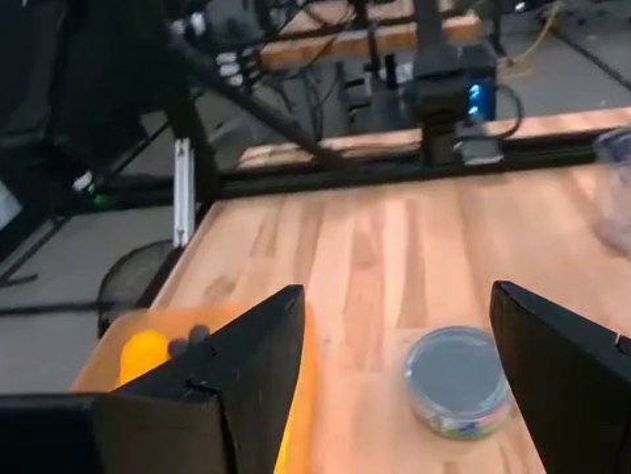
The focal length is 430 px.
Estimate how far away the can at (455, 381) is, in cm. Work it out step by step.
Actual size ≈ 8.8 cm
Edges: (438, 329), (475, 439)
Size in the image = √((475 - 438)² + (439 - 329)²) = 116 px
Distance = focal length × actual size / size in the image = 430 × 8.8 / 116 = 32.6 cm
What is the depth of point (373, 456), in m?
0.32
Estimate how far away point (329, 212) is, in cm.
60.9
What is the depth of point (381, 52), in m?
1.51
